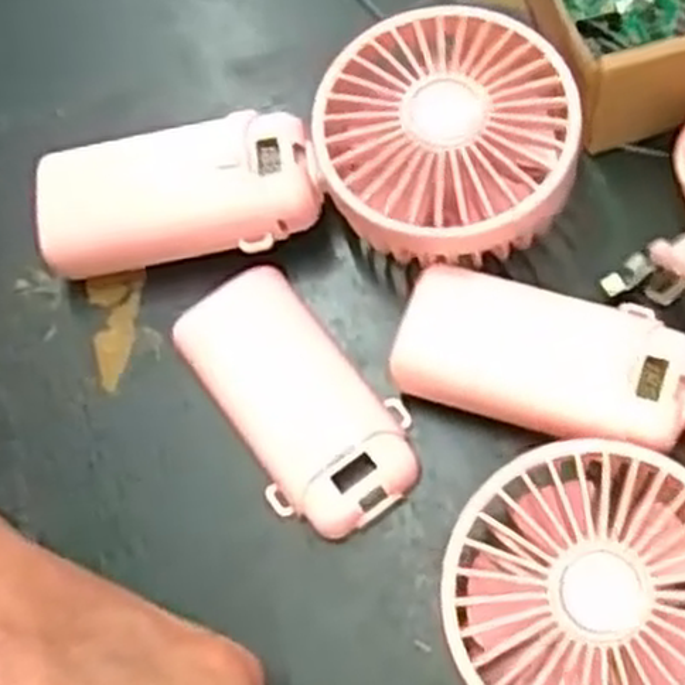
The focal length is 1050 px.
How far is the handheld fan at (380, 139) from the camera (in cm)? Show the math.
Edge pixels: (36, 164), (582, 139)
Real size ≈ 19.2 cm
Size in pixels = √((582 - 36)² + (164 - 139)²) = 547 px
Depth = focal length · real size / size in pixels = 1050 · 19.2 / 547 = 36.9 cm
